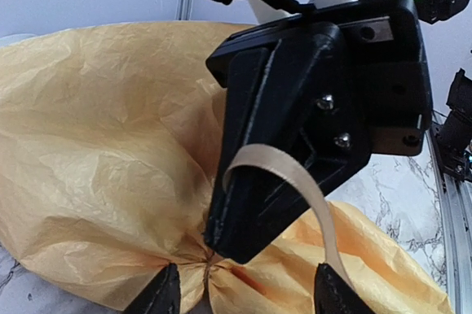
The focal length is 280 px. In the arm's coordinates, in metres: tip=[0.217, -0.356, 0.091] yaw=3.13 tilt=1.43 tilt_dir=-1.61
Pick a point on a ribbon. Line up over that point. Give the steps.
Ribbon: at (265, 150)
Where the gripper would land: (246, 278)
Gap right in the image ≈ -0.003 m
Gap up in the image ≈ 0.017 m
Image right, in the arm's axes = (cos(yaw), sin(yaw)) = (cos(3.13), sin(3.13)) = (-1.000, 0.012)
Image up, in the arm's axes = (-sin(yaw), cos(yaw)) = (-0.012, -1.000)
Move = gap right · image right + gap up · image up = -0.003 · (-1.000, 0.012) + 0.017 · (-0.012, -1.000) = (0.003, -0.017) m
Target = tip + move = (0.217, -0.356) + (0.003, -0.017) = (0.220, -0.373) m
Length of the move = √(0.003² + (-0.017)²) = 0.017 m
Lined up to begin with (within 0.02 m)? 0.017 < 0.02, so yes
